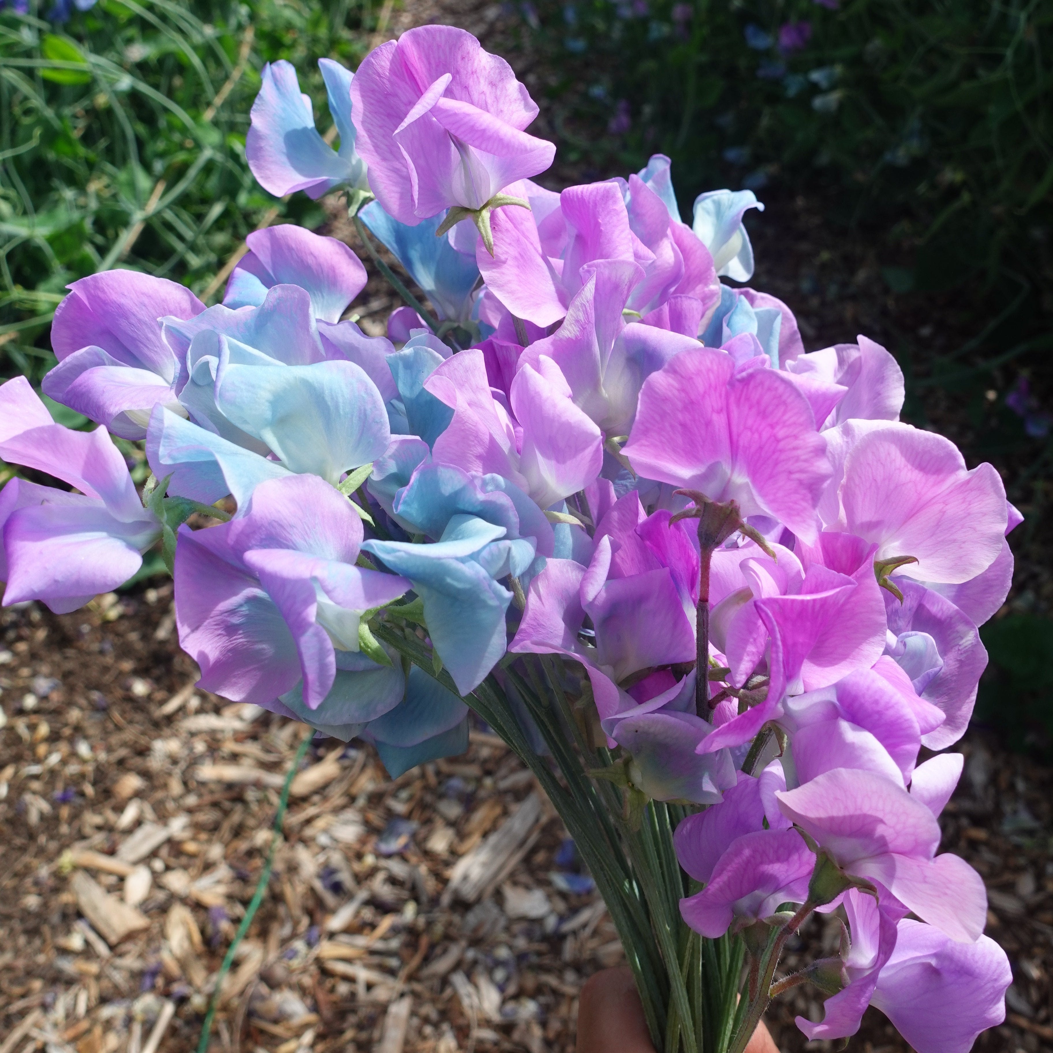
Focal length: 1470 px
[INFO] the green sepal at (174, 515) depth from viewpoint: 29 centimeters
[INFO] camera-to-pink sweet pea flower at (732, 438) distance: 27 centimeters
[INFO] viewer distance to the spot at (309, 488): 26 centimeters
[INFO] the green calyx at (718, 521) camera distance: 28 centimeters
